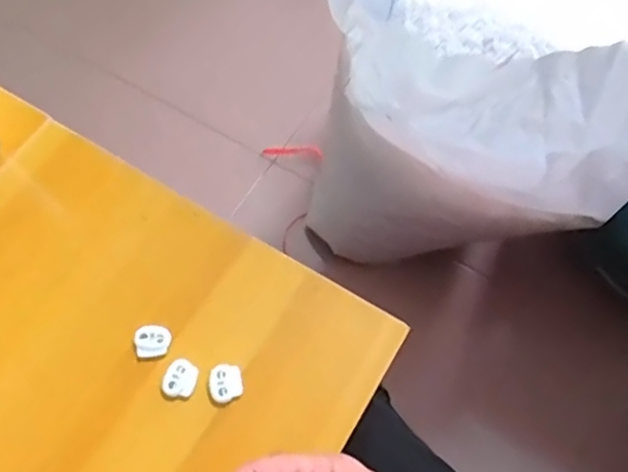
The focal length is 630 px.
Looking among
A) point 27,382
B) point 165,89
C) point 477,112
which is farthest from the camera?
point 165,89

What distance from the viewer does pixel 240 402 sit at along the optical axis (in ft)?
1.252

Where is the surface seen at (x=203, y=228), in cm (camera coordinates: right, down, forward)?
(-7.3, -0.5, 42.0)

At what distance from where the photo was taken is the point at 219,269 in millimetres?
405

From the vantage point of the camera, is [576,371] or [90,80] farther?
[90,80]

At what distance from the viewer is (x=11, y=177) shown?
43.9 centimetres

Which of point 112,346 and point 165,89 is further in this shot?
point 165,89

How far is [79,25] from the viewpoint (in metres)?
1.328

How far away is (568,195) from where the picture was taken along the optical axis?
654mm

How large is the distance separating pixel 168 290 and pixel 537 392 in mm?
694

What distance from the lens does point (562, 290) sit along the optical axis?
894 mm

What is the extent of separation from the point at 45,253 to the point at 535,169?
1.392 ft

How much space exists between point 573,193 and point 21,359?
532mm

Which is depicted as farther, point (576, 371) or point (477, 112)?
point (576, 371)

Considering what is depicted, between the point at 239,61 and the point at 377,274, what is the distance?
0.564 m

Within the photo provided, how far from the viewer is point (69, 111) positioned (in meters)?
1.099

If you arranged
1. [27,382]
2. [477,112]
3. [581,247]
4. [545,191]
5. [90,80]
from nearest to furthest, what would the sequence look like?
[27,382]
[477,112]
[545,191]
[581,247]
[90,80]

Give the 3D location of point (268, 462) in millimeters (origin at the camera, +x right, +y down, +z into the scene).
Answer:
(-23, 113, 316)

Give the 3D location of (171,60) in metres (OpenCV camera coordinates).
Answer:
(-0.298, -0.367, 1.327)

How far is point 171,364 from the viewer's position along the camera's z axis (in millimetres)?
388

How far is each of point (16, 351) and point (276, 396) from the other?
0.166m

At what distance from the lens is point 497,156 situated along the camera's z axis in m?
0.568

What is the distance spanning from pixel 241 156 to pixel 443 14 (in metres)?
0.426
